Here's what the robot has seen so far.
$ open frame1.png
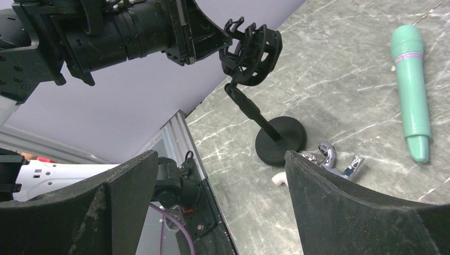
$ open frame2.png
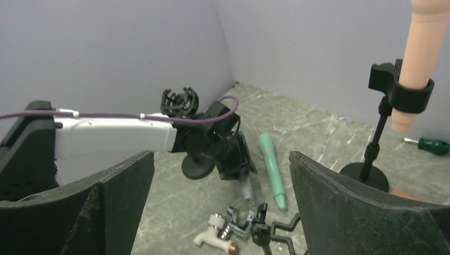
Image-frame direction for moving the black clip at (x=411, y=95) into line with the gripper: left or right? Left.
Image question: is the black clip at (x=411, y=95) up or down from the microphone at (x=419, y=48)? Down.
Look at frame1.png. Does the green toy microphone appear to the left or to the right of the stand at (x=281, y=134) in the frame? Right.
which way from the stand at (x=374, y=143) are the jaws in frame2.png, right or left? Left.
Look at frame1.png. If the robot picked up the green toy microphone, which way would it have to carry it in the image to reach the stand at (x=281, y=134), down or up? Down.
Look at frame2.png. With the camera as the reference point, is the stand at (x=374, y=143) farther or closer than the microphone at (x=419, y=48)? Farther.
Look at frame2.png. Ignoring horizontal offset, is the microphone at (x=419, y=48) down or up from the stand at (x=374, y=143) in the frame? Up.
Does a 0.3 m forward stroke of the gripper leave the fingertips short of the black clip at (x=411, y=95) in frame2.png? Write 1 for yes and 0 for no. 0
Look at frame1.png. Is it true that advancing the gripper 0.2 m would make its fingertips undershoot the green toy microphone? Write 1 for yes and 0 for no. 1
